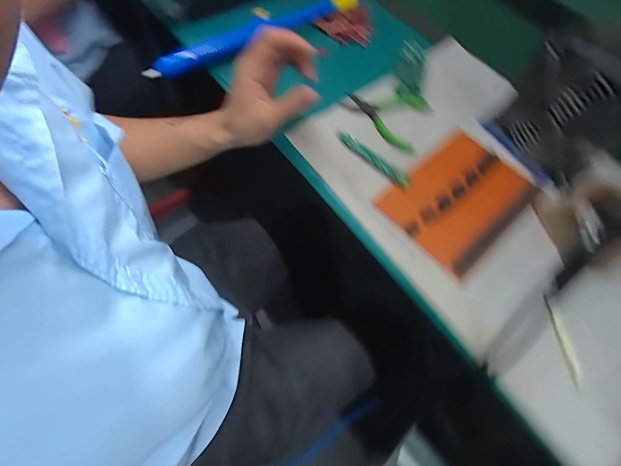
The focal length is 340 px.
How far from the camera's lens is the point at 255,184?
64.8 centimetres

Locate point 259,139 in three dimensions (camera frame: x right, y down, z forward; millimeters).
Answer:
(-53, -98, 356)

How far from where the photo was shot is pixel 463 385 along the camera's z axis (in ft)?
1.810

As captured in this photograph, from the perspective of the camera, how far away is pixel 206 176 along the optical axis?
2.144 feet

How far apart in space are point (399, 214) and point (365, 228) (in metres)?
0.043

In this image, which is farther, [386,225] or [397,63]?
[397,63]

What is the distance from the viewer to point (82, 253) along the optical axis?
23.3cm

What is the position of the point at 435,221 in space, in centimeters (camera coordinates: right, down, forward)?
(14.1, -1.3, 38.2)

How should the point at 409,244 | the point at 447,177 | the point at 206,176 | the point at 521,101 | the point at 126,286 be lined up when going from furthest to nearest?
the point at 206,176 → the point at 521,101 → the point at 447,177 → the point at 409,244 → the point at 126,286

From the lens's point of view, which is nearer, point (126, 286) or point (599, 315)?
point (126, 286)

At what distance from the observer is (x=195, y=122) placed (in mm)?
397

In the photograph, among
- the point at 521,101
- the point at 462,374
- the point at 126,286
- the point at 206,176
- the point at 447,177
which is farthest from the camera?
the point at 206,176

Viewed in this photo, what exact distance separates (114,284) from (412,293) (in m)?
0.275

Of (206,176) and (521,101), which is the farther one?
(206,176)

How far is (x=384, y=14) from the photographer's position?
1.705 ft

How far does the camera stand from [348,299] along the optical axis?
0.647 meters

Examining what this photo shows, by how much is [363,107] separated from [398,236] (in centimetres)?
18.6

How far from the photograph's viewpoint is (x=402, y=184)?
15.64 inches

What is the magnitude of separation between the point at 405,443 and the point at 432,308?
32.1cm

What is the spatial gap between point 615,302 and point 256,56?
1.511ft

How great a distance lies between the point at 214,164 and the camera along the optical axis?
64.8 cm

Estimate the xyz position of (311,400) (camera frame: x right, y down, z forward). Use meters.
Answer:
(0.001, 0.235, 0.474)

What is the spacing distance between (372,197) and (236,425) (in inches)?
13.91
